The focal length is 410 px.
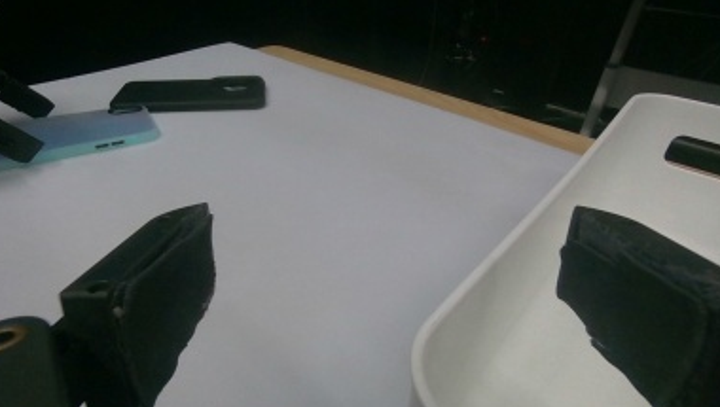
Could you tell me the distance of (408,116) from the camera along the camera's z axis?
17.93 inches

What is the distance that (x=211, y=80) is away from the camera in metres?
0.489

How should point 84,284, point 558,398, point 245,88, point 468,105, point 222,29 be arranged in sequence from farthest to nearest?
1. point 222,29
2. point 468,105
3. point 245,88
4. point 558,398
5. point 84,284

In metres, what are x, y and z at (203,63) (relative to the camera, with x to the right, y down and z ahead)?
(-0.221, -0.198, 0.571)

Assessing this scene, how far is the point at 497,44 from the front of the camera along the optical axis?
1.944 meters

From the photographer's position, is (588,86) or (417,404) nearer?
(417,404)

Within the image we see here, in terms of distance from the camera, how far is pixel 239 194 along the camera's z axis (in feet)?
1.047

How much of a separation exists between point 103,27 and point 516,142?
41.06 inches

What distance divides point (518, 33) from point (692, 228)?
1.736 metres

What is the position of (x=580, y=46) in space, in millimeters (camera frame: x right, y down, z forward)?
(841, -600, 1594)

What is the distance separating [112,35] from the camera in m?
1.015

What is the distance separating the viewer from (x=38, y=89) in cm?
46.8

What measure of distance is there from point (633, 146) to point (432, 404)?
0.839 ft

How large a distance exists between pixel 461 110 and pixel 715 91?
50.16 inches

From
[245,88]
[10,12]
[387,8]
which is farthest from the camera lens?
[387,8]

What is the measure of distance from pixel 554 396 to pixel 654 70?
5.545 feet

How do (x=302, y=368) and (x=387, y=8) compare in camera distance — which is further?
(x=387, y=8)

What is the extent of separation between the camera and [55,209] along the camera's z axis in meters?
0.292

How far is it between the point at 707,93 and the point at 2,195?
174.2cm

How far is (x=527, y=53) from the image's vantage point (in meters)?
1.749

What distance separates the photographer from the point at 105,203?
0.982ft

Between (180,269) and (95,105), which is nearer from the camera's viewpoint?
(180,269)

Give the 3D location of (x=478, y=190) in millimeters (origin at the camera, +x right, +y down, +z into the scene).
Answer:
(97, -11, 341)
